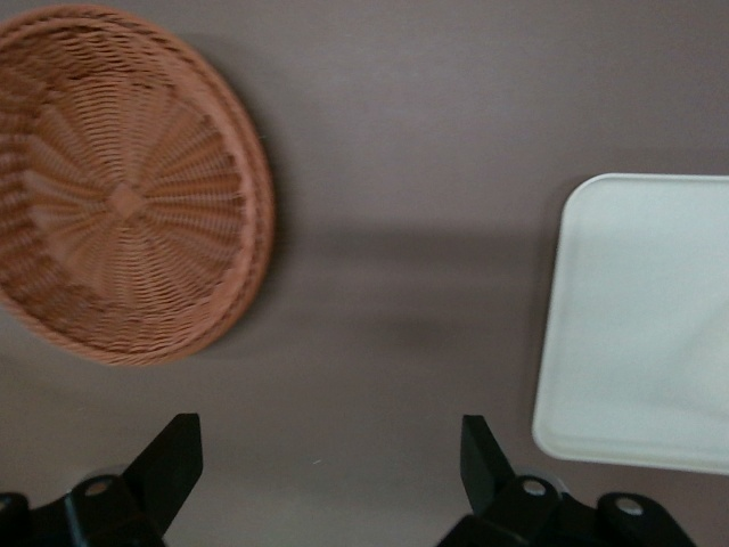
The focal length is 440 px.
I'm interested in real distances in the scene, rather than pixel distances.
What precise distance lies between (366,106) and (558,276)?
0.713ft

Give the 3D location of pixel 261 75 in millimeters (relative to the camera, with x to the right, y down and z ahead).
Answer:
(-89, -170, 367)

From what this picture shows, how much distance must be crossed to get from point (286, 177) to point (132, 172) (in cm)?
14.1

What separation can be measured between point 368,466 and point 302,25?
0.42m

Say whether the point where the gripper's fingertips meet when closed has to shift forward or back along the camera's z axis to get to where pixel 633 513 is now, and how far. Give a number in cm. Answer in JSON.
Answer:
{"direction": "back", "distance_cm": 7.2}

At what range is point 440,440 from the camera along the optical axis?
442 mm

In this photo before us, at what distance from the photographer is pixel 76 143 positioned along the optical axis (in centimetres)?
39.6

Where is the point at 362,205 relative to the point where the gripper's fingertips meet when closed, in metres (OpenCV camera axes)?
(0.008, -0.117, 0.224)

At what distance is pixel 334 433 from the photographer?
0.46 metres

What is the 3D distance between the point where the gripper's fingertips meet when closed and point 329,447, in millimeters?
325

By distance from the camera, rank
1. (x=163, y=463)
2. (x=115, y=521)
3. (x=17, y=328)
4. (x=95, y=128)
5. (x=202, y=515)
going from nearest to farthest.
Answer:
1. (x=115, y=521)
2. (x=163, y=463)
3. (x=95, y=128)
4. (x=17, y=328)
5. (x=202, y=515)

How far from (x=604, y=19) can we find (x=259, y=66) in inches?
10.59

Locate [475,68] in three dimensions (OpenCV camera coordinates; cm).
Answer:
(8.5, -16.6, 34.6)

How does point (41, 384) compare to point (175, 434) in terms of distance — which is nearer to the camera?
point (175, 434)

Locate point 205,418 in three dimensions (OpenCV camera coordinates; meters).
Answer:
(-0.175, 0.150, 0.474)

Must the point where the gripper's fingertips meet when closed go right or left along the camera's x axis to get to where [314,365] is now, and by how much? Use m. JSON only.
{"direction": "left", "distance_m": 0.040}

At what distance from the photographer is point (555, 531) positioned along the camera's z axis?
0.10m

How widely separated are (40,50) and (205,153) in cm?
14.2

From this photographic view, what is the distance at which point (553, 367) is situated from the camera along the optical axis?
40.3 cm

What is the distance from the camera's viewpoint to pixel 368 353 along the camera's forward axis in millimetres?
427

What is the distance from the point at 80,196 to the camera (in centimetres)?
41.1

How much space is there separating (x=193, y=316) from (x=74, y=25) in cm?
24.3

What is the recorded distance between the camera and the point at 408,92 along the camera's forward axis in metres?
0.36

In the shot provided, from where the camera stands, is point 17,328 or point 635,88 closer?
point 635,88

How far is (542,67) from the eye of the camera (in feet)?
1.11

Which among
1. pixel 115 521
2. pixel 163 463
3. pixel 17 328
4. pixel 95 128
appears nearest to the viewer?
pixel 115 521

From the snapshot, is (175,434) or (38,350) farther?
(38,350)
